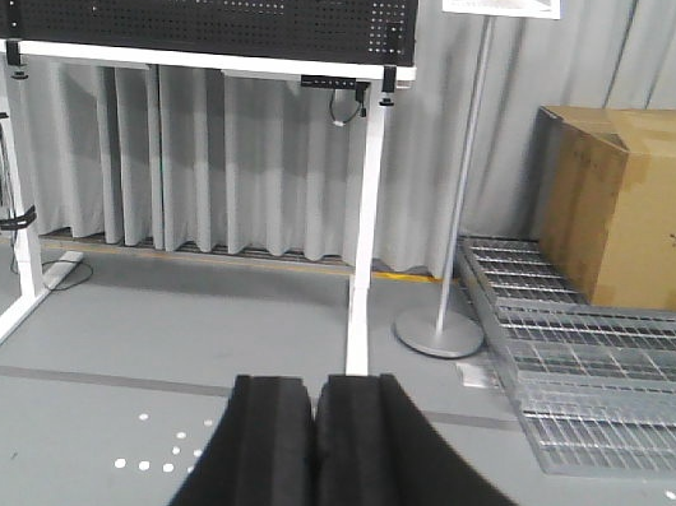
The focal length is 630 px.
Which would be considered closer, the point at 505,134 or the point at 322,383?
the point at 322,383

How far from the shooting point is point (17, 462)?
1.364 meters

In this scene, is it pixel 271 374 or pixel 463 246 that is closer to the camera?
pixel 271 374

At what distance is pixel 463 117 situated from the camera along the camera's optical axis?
7.148 feet

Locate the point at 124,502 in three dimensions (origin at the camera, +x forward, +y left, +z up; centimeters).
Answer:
(128.2, 43.5, -51.0)

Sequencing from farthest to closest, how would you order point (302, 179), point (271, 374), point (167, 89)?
1. point (302, 179)
2. point (167, 89)
3. point (271, 374)

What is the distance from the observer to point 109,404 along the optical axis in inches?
61.42

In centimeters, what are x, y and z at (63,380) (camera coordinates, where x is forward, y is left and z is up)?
(163.7, 71.8, -33.4)

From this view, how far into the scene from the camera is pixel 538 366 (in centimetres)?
169.8

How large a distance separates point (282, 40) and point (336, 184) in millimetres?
905

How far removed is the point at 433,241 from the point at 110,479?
1417 mm

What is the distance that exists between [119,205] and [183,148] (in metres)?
0.339

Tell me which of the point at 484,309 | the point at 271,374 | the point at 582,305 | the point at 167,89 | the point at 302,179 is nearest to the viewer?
the point at 271,374

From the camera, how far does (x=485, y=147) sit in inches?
92.22

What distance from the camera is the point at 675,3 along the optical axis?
2147mm

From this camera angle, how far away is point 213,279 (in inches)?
87.87

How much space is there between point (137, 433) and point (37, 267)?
0.792 meters

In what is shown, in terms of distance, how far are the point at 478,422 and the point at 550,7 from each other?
104.3 centimetres

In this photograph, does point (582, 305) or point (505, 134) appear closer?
point (582, 305)

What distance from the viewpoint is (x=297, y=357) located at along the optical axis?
5.995 ft

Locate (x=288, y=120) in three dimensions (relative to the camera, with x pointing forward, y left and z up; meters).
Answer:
(2.212, 0.173, 0.466)

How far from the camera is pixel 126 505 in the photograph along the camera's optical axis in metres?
1.279

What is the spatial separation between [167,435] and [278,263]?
3.245 ft
